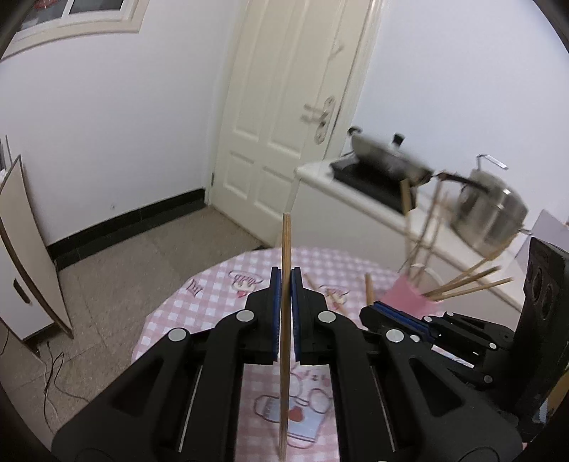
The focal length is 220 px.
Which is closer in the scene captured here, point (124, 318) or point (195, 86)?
point (124, 318)

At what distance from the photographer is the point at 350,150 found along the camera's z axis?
38.90 inches

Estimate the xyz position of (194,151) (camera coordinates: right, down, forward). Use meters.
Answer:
(-0.669, -0.496, 1.468)

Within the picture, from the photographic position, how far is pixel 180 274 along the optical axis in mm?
1107

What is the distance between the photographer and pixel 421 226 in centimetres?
53.6

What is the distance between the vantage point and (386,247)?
1.785 feet

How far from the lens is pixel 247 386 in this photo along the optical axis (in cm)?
19.5

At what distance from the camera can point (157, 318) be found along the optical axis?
232mm

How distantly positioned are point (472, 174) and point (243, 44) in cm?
145.2

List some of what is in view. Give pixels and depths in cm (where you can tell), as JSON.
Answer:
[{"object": "wooden chopstick", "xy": [285, 320]}, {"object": "wooden cabinet", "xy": [28, 256]}, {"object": "steel pot", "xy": [491, 210]}, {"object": "white counter", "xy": [341, 185], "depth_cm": 62.0}, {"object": "pan", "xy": [388, 158], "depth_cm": 57.0}, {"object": "white door", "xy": [285, 117], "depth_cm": 113.3}]

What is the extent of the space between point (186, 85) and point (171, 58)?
0.752 feet

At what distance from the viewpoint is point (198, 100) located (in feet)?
4.115

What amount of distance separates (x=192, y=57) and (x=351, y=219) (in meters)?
1.343

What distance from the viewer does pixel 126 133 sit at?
3.180ft

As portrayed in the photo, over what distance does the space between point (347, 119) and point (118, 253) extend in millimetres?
1487

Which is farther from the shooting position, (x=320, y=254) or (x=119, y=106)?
(x=119, y=106)

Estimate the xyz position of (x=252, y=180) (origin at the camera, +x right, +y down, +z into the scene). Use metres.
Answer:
(-0.220, -0.259, 1.422)

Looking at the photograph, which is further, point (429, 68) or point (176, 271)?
point (176, 271)
